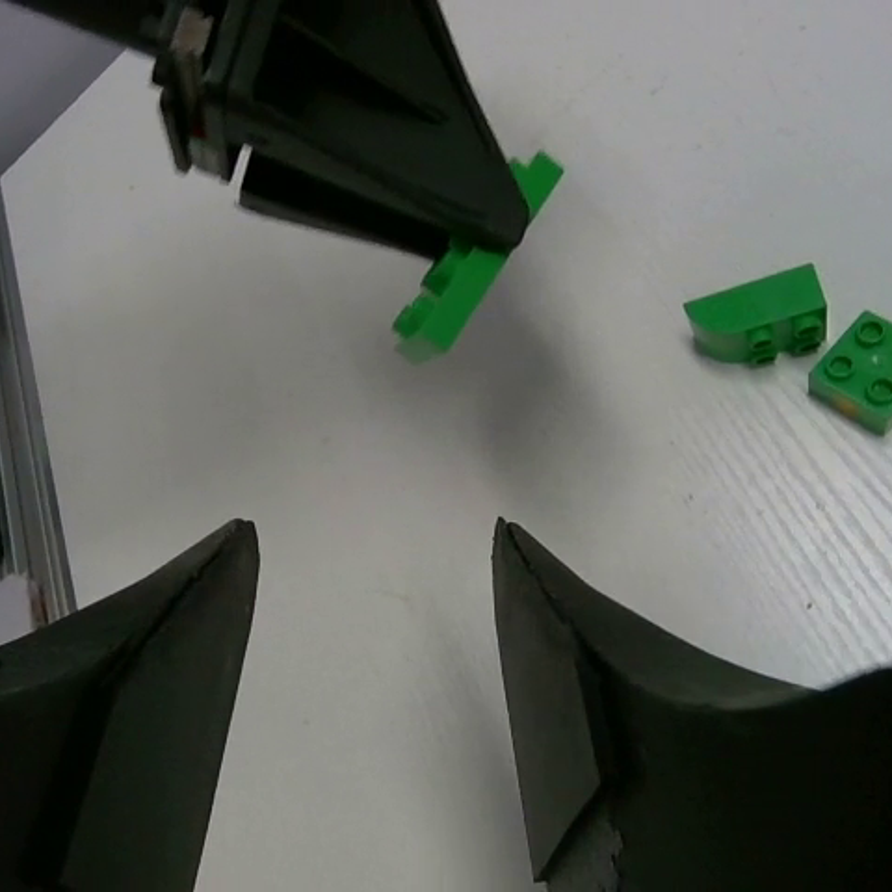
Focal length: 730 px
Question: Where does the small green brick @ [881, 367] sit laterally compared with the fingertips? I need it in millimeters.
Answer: 176 millimeters to the right.

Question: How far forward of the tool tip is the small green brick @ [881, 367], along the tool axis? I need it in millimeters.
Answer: Roughly 108 millimeters.

